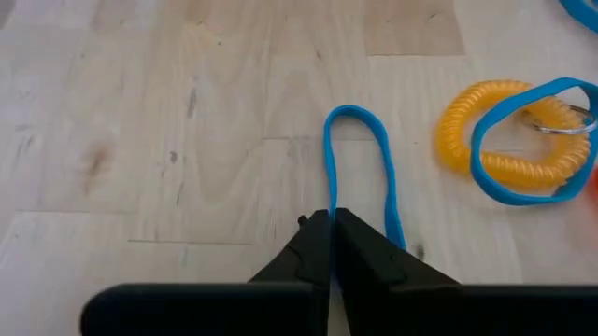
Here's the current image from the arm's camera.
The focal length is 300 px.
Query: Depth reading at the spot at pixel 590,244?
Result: Approx. 9.1 cm
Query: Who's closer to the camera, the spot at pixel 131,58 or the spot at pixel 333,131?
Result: The spot at pixel 333,131
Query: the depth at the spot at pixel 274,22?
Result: Approx. 13.4 cm
